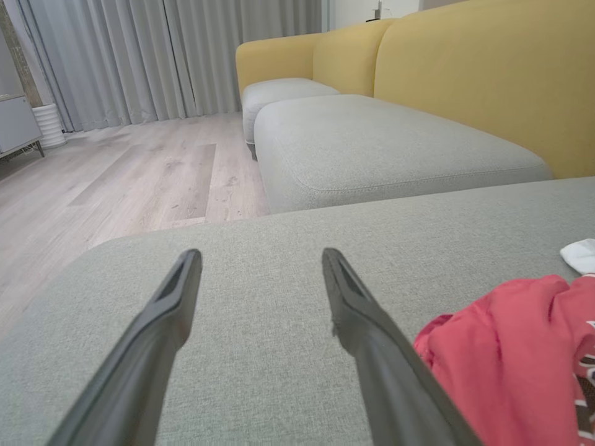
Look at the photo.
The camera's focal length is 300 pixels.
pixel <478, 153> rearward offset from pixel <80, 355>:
0.5 m
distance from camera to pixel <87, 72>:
3.0 m
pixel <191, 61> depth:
3.2 m
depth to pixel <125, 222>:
1.2 m
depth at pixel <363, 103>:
1.3 m
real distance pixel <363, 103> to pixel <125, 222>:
1.1 m
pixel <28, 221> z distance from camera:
1.3 m
